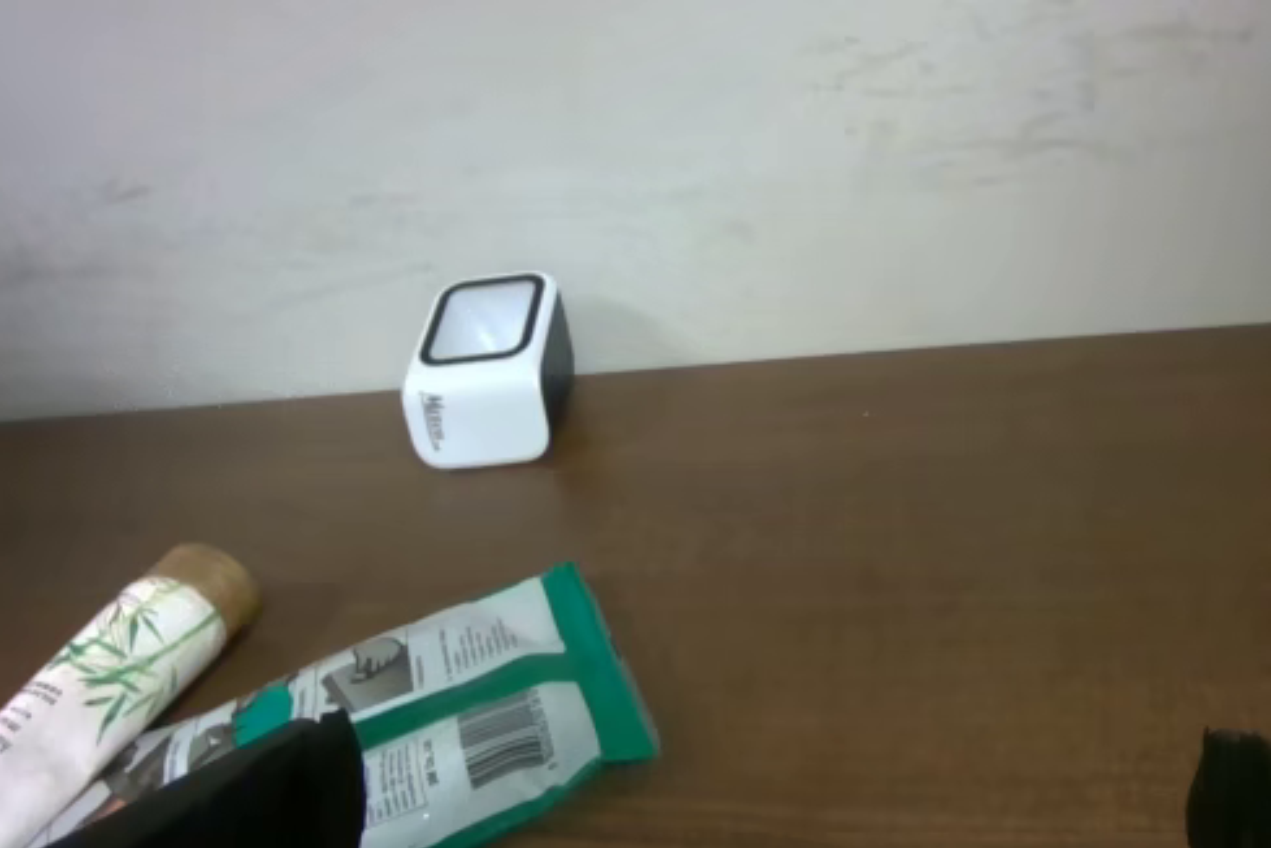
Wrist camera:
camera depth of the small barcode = 0.311 m.
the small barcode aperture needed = 0.030 m.
